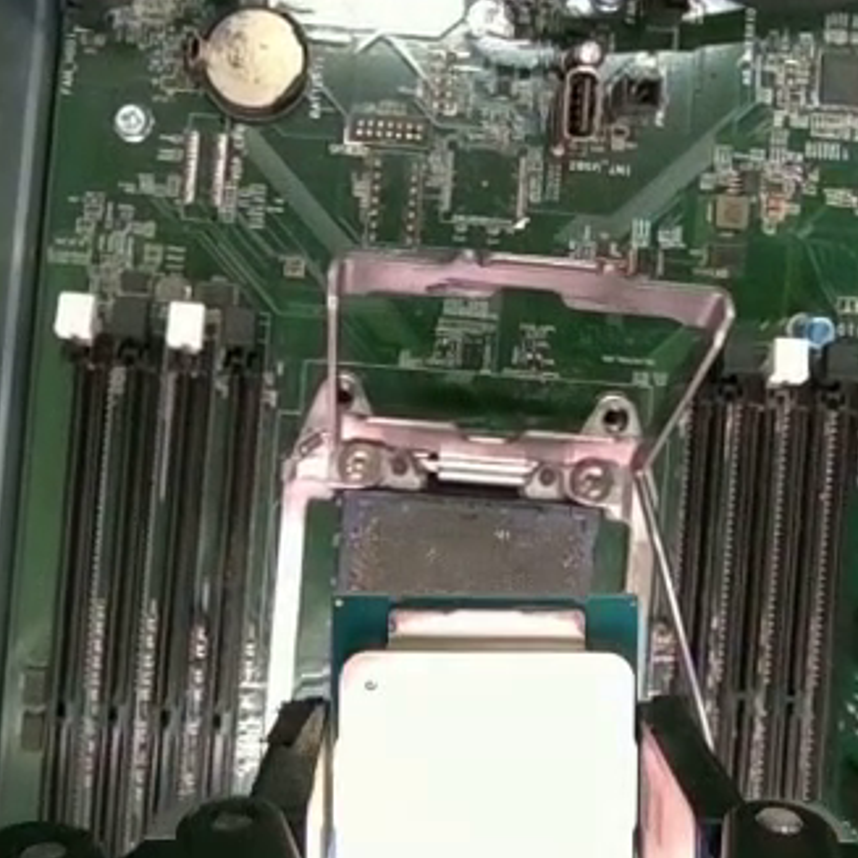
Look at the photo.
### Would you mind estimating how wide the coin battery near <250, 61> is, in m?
0.023 metres.

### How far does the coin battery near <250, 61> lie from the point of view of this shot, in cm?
20.7 centimetres.

